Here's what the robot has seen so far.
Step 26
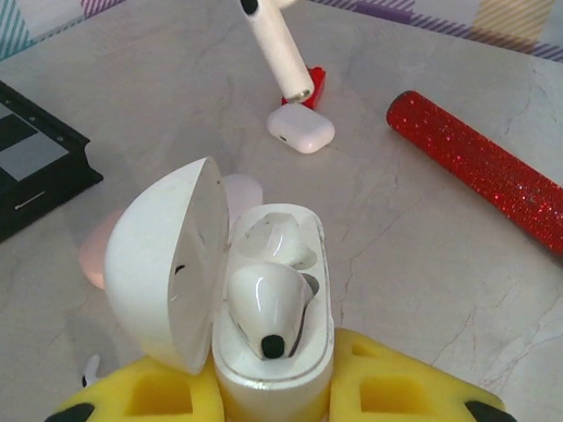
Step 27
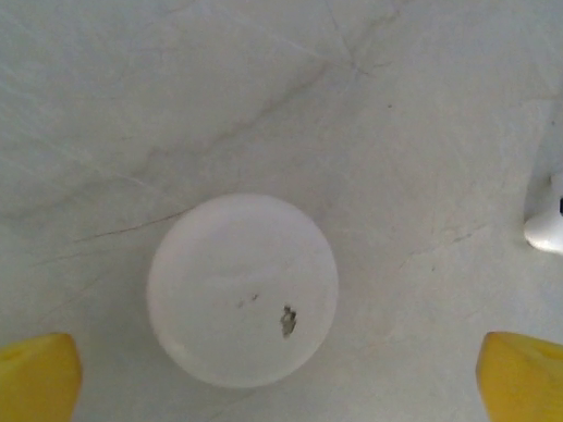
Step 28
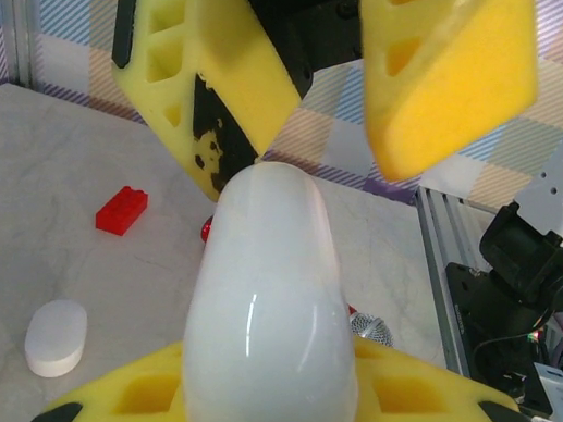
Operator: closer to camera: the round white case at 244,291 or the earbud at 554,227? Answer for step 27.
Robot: the round white case
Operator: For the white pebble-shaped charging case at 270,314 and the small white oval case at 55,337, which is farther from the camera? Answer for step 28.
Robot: the small white oval case
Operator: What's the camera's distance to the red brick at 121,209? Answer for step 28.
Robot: 47.0 centimetres
